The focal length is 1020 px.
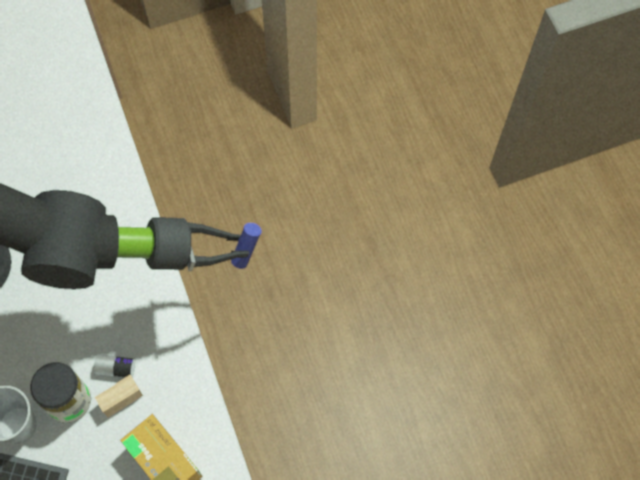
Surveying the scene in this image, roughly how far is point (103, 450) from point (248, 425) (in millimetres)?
970

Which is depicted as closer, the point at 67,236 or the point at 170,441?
the point at 67,236

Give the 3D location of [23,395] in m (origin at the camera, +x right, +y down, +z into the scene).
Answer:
(-0.461, 0.242, 1.591)

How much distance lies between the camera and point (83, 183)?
6.005 ft

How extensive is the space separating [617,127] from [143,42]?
1.380m

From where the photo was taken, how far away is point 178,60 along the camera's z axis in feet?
9.853

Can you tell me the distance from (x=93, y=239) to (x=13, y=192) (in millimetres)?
126

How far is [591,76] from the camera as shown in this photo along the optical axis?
2399 mm

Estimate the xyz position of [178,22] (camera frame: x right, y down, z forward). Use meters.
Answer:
(-0.422, -0.649, 3.053)

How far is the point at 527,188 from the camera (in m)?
2.851

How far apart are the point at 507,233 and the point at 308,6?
85.5cm

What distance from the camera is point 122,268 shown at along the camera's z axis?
5.805ft

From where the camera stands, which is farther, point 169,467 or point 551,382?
point 551,382

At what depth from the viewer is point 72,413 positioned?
63.93 inches

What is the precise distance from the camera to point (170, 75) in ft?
9.789

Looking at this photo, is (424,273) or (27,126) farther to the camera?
(424,273)

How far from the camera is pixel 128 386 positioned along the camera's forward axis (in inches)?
64.88
